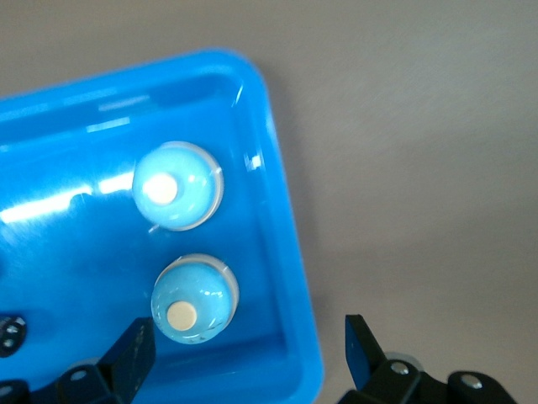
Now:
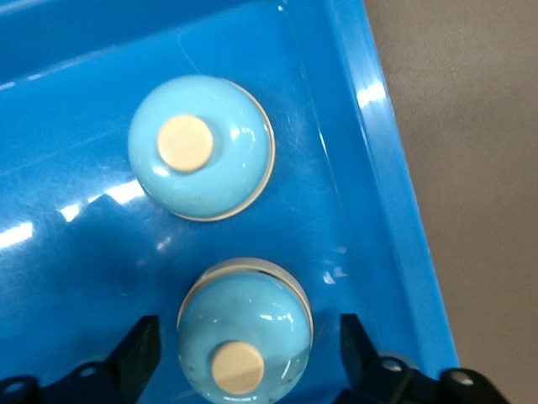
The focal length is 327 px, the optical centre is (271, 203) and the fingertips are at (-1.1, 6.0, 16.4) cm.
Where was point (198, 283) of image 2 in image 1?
[168, 266]
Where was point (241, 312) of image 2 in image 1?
[188, 286]
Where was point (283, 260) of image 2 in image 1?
[224, 257]
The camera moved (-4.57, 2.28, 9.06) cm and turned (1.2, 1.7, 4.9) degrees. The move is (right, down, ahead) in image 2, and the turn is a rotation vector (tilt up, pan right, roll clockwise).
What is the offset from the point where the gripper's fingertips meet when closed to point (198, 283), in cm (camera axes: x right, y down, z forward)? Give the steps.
In image 1: (168, 266)
Lens distortion: small
Corrected for the turn = (168, 266) rotated by (-1.2, -1.7, -4.9) degrees = (163, 283)
Parallax in x = 163 - 198 = -35 px
Pixels from centre = 163 - 271 = -108 px
Depth = (focal length * move right - pixels from centre * move ahead) / parallax = (327 * (-4.57) - (-108) * 9.06) / (-35) = (-1494.39 - (-978.48)) / (-35) = -515.91 / (-35) = 14.7 cm
Right of the camera = (x - centre x) * depth / focal length = (198 - 271) * 14.7 / 327 = -3.3 cm
Down from the camera = (y - centre y) * depth / focal length = (283 - 203) * 14.7 / 327 = 3.6 cm
Offset = (right, down, depth) - fingertips = (-3.3, 3.6, 14.7) - (-1.1, 6.0, 16.4) = (-2.2, -2.4, -1.7) cm
If I closed now, would that point be between the fingertips? no
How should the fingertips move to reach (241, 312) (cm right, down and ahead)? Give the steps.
In image 1: (188, 286)
Lens distortion: small
Corrected for the turn = (188, 286) rotated by (-1.2, -1.7, -4.9) degrees = (185, 301)
Parallax in x = 185 - 241 = -56 px
Pixels from centre = 185 - 271 = -86 px
Depth = (focal length * move right - pixels from centre * move ahead) / parallax = (327 * (-4.57) - (-86) * 9.06) / (-56) = (-1494.39 - (-779.16)) / (-56) = -715.23 / (-56) = 12.8 cm
Right of the camera = (x - centre x) * depth / focal length = (241 - 271) * 12.8 / 327 = -1.2 cm
Down from the camera = (y - centre y) * depth / focal length = (312 - 203) * 12.8 / 327 = 4.3 cm
Offset = (right, down, depth) - fingertips = (-1.2, 4.3, 12.8) - (-1.1, 6.0, 16.4) = (-0.1, -1.7, -3.6) cm
If I closed now, would that point be between the fingertips? no
